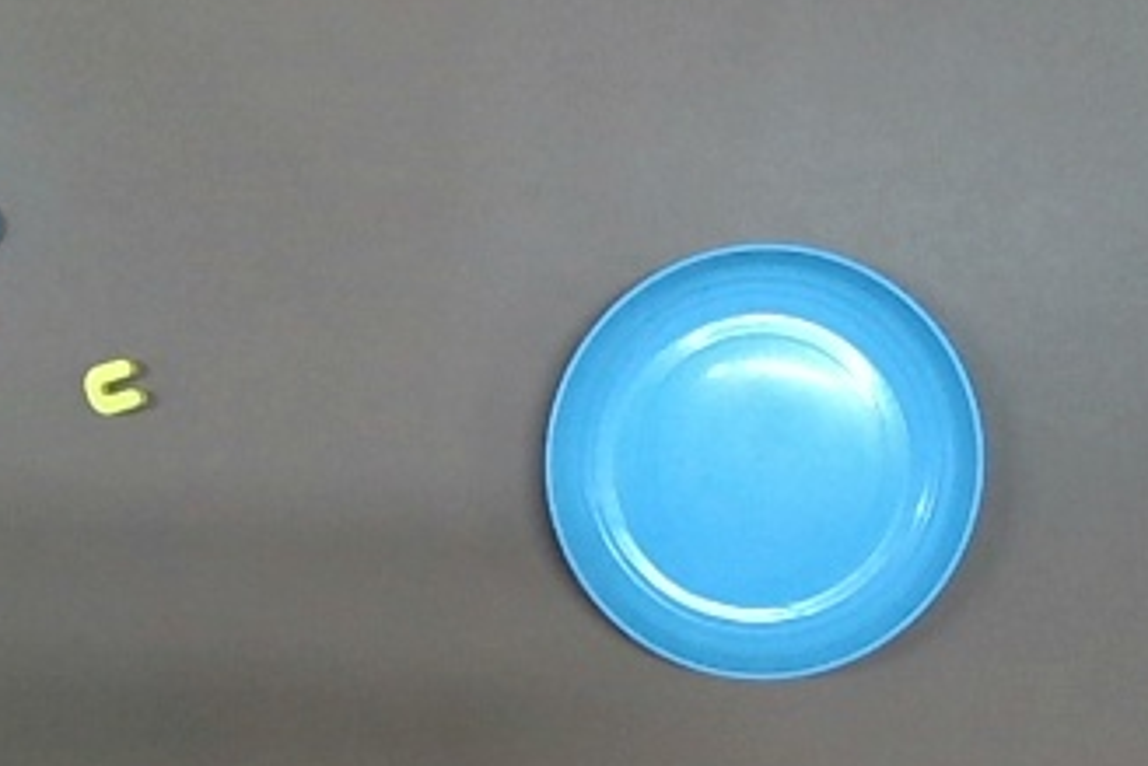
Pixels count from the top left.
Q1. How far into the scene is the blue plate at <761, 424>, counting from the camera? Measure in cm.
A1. It's about 62.6 centimeters away.

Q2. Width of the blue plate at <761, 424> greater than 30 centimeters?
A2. No

